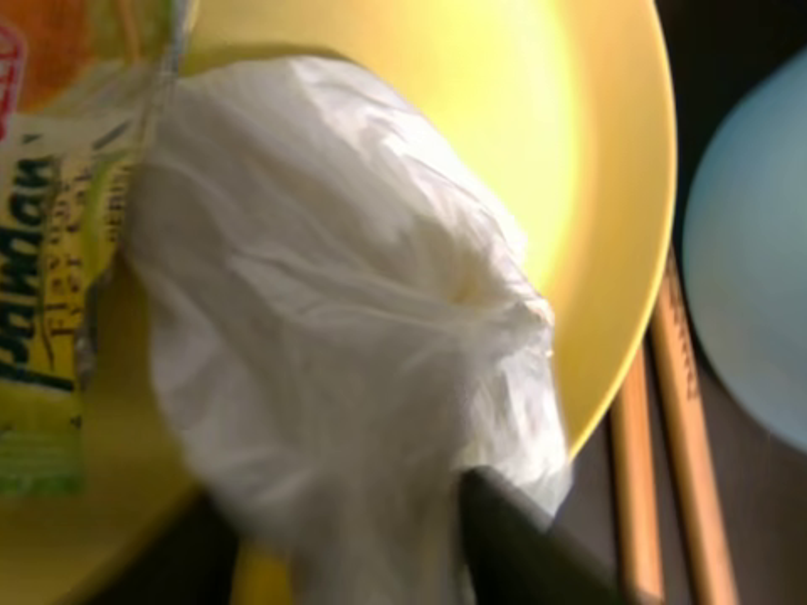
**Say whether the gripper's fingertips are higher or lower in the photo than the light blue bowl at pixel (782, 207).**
Lower.

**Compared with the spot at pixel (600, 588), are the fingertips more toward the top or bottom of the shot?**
Top.

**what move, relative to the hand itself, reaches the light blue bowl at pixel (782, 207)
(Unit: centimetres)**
Right: 8.5 cm / up: 4.3 cm / forward: 3.1 cm.

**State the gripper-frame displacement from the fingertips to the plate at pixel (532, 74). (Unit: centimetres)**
Right: 4.3 cm / up: 6.5 cm / forward: 6.2 cm.

